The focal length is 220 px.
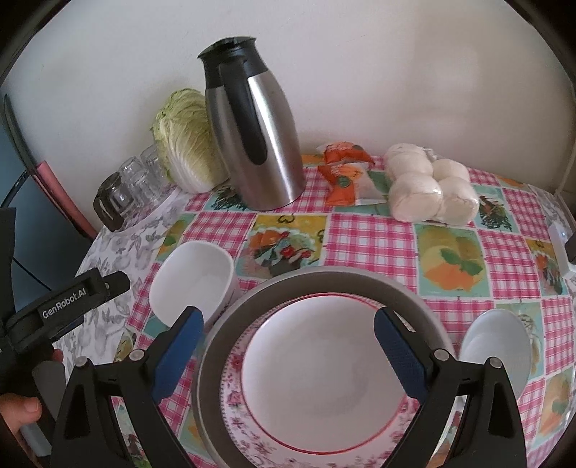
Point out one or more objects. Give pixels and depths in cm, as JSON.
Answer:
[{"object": "grey pan", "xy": [230, 310], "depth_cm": 20.6}, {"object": "flowered plate", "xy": [235, 396], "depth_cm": 15.9}]

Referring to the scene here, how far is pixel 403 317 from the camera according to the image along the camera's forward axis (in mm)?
172

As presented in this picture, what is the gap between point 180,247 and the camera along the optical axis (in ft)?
0.858

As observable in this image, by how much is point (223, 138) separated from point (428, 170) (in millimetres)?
297

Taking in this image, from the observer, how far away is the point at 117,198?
41.4cm

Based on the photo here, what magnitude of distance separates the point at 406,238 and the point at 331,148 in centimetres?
20.2

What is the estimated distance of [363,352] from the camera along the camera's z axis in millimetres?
175

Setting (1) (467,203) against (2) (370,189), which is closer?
(1) (467,203)

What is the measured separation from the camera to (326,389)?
0.166m

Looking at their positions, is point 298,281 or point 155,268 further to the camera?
point 155,268

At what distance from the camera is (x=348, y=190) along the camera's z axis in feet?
0.992

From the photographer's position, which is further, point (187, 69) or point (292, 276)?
point (187, 69)

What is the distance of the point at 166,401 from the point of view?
19.9cm

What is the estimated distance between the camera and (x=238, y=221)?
35.9cm

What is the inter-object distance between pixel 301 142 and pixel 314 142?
29mm

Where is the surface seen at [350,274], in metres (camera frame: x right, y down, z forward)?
(0.062, 0.027, 0.209)

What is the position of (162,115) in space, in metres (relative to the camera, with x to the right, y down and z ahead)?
(-0.201, -0.213, 0.267)

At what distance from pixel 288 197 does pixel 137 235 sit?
342 millimetres
